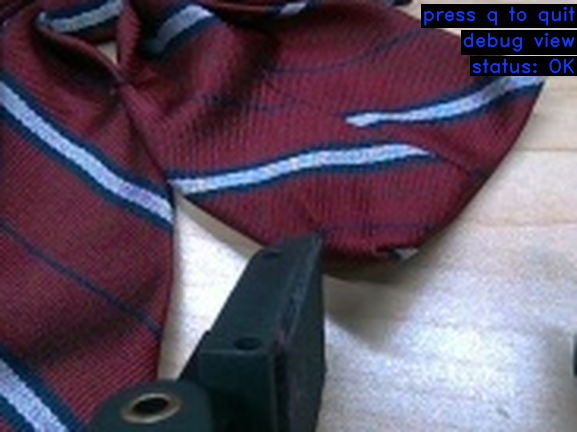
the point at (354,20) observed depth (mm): 143
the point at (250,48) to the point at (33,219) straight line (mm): 52
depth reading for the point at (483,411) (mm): 103
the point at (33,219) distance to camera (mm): 129
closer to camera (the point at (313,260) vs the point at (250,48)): point at (313,260)
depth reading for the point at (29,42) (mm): 144
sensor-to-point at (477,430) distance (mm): 101
